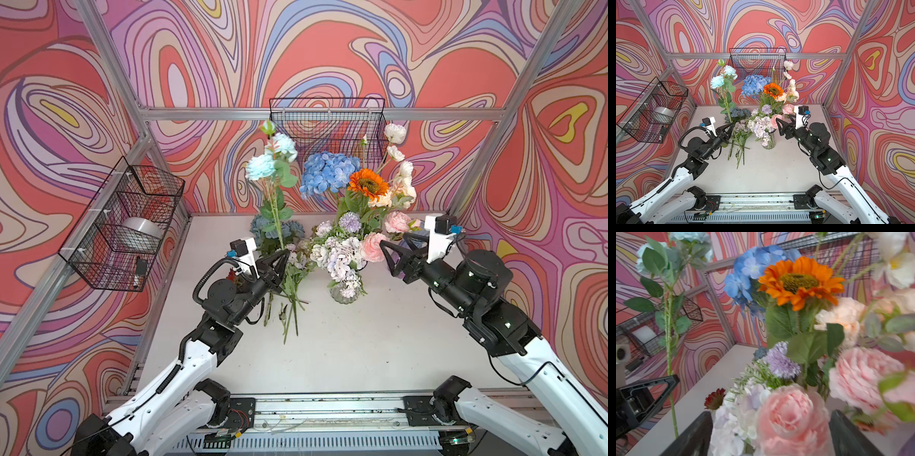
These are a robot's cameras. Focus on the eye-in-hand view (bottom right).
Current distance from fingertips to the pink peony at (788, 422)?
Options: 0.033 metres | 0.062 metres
0.062 metres
